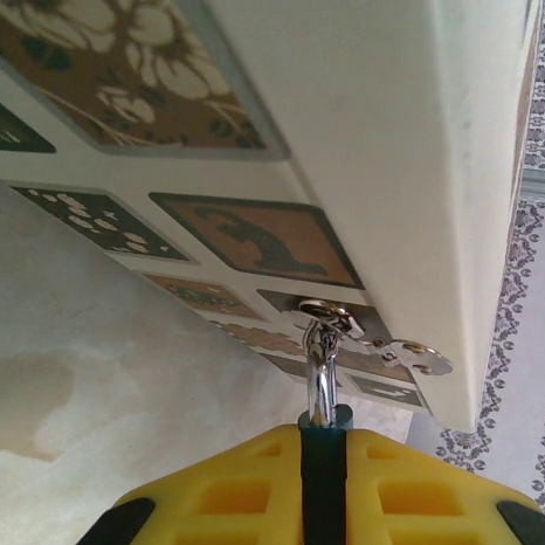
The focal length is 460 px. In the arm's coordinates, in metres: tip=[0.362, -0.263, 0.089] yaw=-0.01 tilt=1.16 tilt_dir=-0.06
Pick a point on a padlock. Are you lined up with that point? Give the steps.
Padlock: pixel (325, 492)
Going straight down, the gripper lands at: (71, 360)
Gap right in the image ~ -0.010 m (measured in the arm's xy plane; from this camera angle, the point appears right of the landing spot)
Gap up in the image ~ 0.002 m
Image right, in the arm's axes = (cos(yaw), sin(yaw)) = (cos(-0.01), sin(-0.01)) = (1.000, -0.010)
Image up, in the arm's axes = (-sin(yaw), cos(yaw)) = (0.010, 1.000)
Move = gap right * image right + gap up * image up = -0.010 * (1.000, -0.010) + 0.002 * (0.010, 1.000) = (-0.010, 0.002) m
Goal = tip + move = (0.362, -0.263) + (-0.010, 0.002) = (0.352, -0.261) m
Distance to move = sqrt((-0.010)**2 + 0.002**2) = 0.010 m
Lined up (within 0.02 m)? 0.010 < 0.02, so yes
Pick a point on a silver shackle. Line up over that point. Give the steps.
Silver shackle: pixel (323, 372)
Going straight down, the gripper lands at: (71, 360)
Gap right in the image ~ 0.006 m
Gap up in the image ~ 0.015 m (measured in the arm's xy plane; from this camera angle, the point appears below the landing spot)
Image right, in the arm's axes = (cos(yaw), sin(yaw)) = (cos(-0.01), sin(-0.01)) = (1.000, -0.010)
Image up, in the arm's axes = (-sin(yaw), cos(yaw)) = (0.010, 1.000)
Move = gap right * image right + gap up * image up = 0.006 * (1.000, -0.010) + 0.015 * (0.010, 1.000) = (0.006, 0.015) m
Goal = tip + move = (0.362, -0.263) + (0.006, 0.015) = (0.368, -0.248) m
Distance to move = sqrt(0.006**2 + 0.015**2) = 0.016 m
Lined up before moving (within 0.02 m)? 0.016 < 0.02, so yes
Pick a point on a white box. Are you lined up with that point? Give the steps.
White box: pixel (399, 140)
Going straight down, the gripper lands at: (71, 360)
Gap right in the image ~ -0.015 m (measured in the arm's xy plane; from this camera angle, the point appears right of the landing spot)
Gap up in the image ~ 0.066 m
Image right, in the arm's axes = (cos(yaw), sin(yaw)) = (cos(-0.01), sin(-0.01)) = (1.000, -0.010)
Image up, in the arm's axes = (-sin(yaw), cos(yaw)) = (0.010, 1.000)
Move = gap right * image right + gap up * image up = -0.015 * (1.000, -0.010) + 0.066 * (0.010, 1.000) = (-0.014, 0.066) m
Goal = tip + move = (0.362, -0.263) + (-0.014, 0.066) = (0.348, -0.197) m
Distance to move = sqrt((-0.014)**2 + 0.066**2) = 0.067 m
Lined up (within 0.02 m)? 0.067 >= 0.02, so no
